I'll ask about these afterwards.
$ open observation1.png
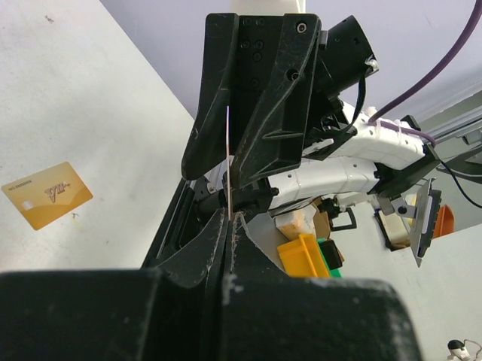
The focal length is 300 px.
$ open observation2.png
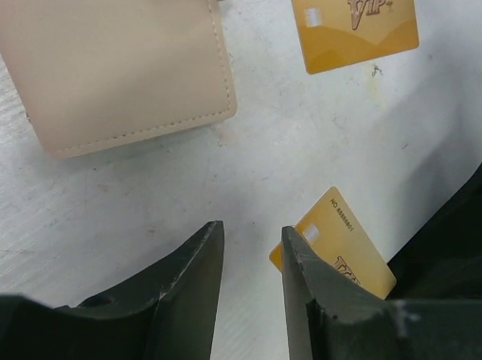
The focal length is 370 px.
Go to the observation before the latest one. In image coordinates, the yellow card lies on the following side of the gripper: left.
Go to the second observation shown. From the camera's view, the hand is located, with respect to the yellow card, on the left.
